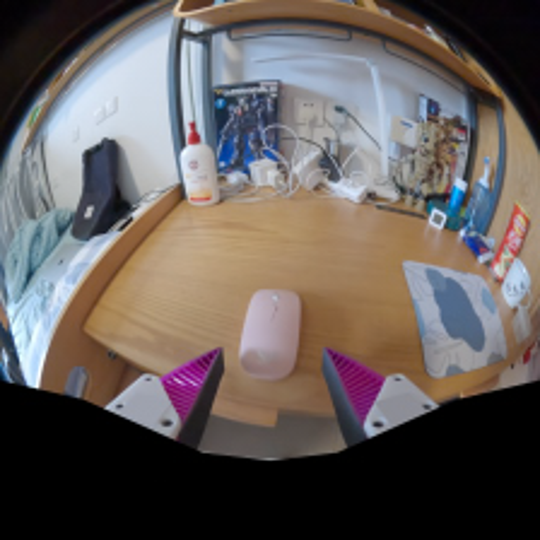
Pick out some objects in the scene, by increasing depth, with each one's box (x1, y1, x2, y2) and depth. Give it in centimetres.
1. pink computer mouse: [239, 289, 301, 381], 20.9 cm
2. white square object: [429, 207, 446, 229], 39.9 cm
3. white lotion bottle: [181, 123, 219, 205], 40.2 cm
4. white power strip: [328, 178, 369, 202], 44.3 cm
5. robot model box: [212, 80, 280, 174], 44.8 cm
6. white power strip: [292, 149, 325, 190], 46.7 cm

